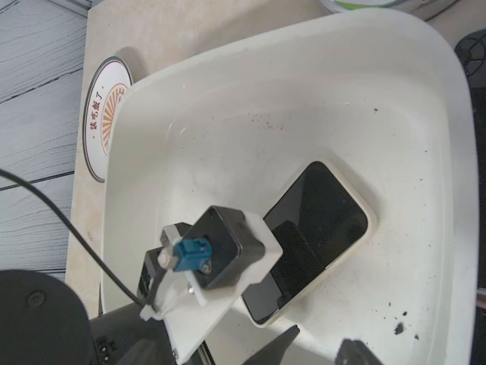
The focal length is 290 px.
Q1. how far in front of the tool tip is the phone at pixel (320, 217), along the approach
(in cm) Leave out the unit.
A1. 12.4

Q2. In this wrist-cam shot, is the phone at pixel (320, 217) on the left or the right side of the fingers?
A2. right

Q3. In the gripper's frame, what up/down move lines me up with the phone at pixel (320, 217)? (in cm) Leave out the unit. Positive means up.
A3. -3.7

